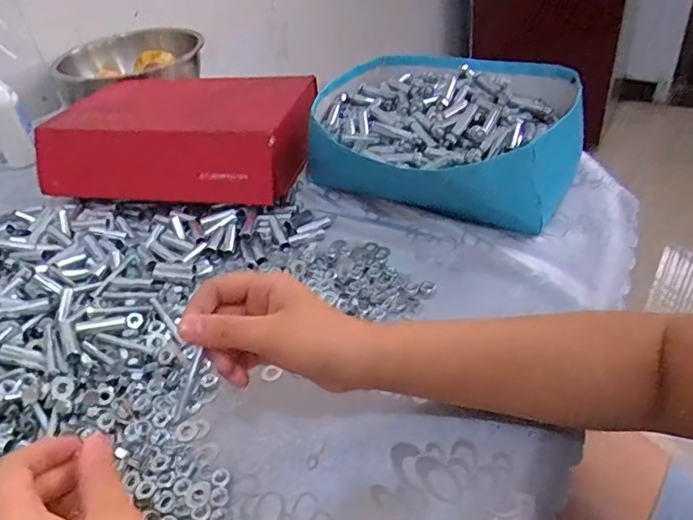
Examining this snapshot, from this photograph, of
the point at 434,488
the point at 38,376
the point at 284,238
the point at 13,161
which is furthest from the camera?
the point at 13,161

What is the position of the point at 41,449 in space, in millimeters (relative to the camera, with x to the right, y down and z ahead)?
(-158, 99, 279)

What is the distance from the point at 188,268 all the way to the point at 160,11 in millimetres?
1135

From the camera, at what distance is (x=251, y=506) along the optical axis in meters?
0.345

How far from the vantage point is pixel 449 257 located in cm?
51.1

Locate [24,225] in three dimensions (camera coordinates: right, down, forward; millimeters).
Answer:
(-372, -41, 619)

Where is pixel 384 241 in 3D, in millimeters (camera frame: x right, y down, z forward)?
(40, -19, 551)

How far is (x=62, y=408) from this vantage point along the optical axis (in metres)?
0.402

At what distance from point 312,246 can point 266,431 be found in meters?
0.217

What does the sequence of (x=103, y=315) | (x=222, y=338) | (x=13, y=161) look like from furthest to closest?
1. (x=13, y=161)
2. (x=103, y=315)
3. (x=222, y=338)

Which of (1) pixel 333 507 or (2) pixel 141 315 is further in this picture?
(2) pixel 141 315

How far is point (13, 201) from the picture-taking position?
0.704 m

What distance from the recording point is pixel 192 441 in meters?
0.388

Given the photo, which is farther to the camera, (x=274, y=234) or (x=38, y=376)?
(x=274, y=234)

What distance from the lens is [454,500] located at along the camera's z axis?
13.21 inches

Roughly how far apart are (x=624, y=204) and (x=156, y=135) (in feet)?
1.687

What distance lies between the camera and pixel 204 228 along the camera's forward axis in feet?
1.918

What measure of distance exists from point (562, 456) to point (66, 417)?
356 mm

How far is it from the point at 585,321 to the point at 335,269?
237mm

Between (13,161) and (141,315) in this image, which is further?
(13,161)

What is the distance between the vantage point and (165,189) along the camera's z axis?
62.2cm

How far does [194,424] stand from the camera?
402 millimetres

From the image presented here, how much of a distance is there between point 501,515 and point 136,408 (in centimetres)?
26.8
